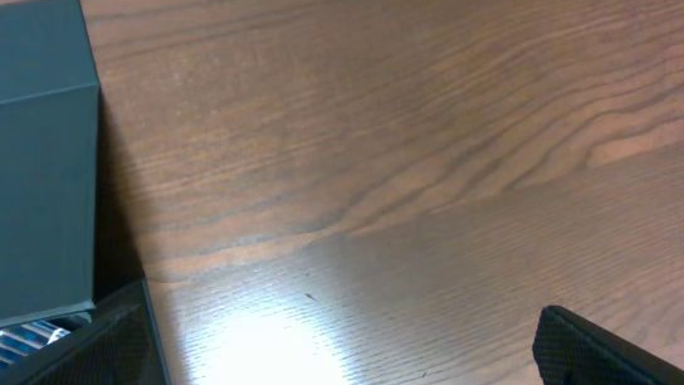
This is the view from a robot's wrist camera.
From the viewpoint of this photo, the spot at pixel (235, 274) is 35.2 centimetres away.
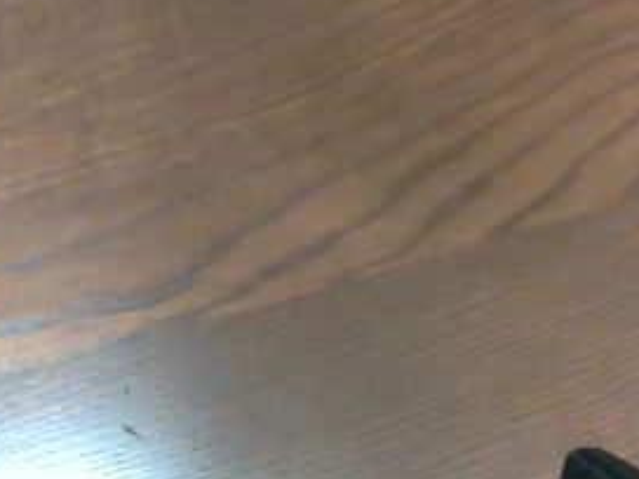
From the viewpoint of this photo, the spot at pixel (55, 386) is 33.8 centimetres away.
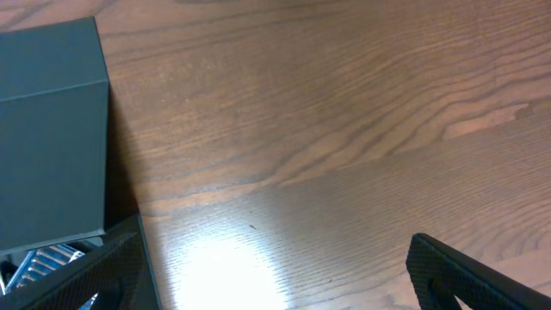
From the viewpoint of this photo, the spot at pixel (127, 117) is 34.1 centimetres away.
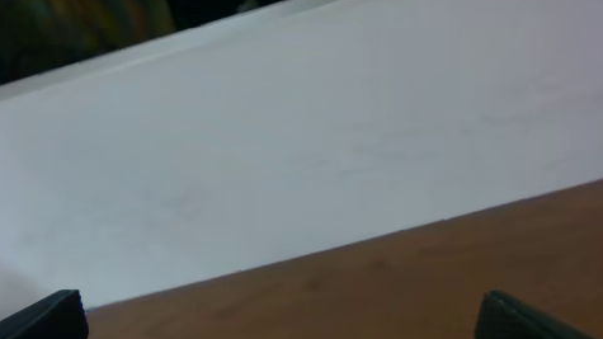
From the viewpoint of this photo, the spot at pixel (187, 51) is 55.5 centimetres away.
